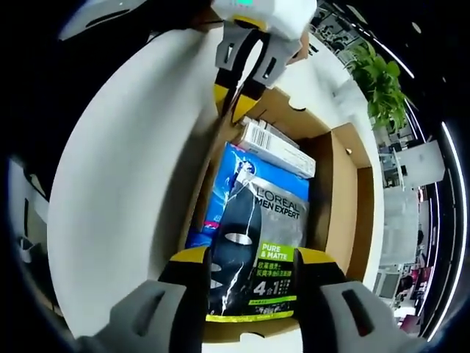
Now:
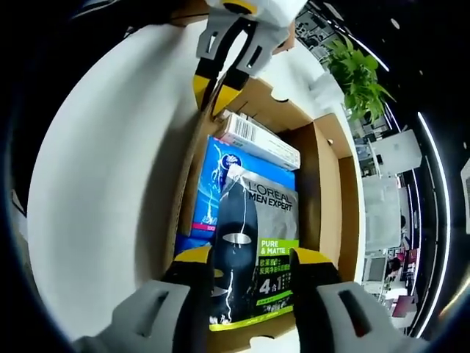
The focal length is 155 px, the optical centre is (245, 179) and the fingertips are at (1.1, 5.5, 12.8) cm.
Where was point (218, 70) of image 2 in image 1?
[237, 79]
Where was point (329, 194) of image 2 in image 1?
[342, 204]
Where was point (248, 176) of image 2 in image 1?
[257, 182]
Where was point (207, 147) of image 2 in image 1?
[224, 153]
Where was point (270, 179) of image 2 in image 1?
[280, 187]
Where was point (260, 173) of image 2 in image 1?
[270, 180]
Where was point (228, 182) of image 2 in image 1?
[237, 186]
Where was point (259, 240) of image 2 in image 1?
[261, 243]
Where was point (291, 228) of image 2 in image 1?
[296, 236]
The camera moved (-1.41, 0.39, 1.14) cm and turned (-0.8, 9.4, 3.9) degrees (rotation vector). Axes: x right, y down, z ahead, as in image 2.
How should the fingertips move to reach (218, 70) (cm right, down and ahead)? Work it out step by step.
Match in image 1: (237, 79)
Lens distortion: too large to triangulate
Depth by eye ≈ 14.6 cm
Right of the camera ≈ -3.2 cm
Down from the camera ≈ -12.7 cm
Offset = (right, down, depth) - fingertips = (-3.2, -12.7, 14.6) - (1.1, 5.5, 12.8) = (-4.3, -18.2, 1.8) cm
Would the fingertips close on that exact spot? no
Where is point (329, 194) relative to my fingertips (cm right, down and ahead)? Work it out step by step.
Match in image 1: (342, 204)
Lens distortion: too large to triangulate
Depth by eye ≈ 21.3 cm
Right of the camera ≈ 12.8 cm
Down from the camera ≈ 2.3 cm
Offset = (right, down, depth) - fingertips = (12.8, 2.3, 21.3) - (1.1, 5.5, 12.8) = (11.7, -3.2, 8.5) cm
Would the fingertips close on that exact spot? no
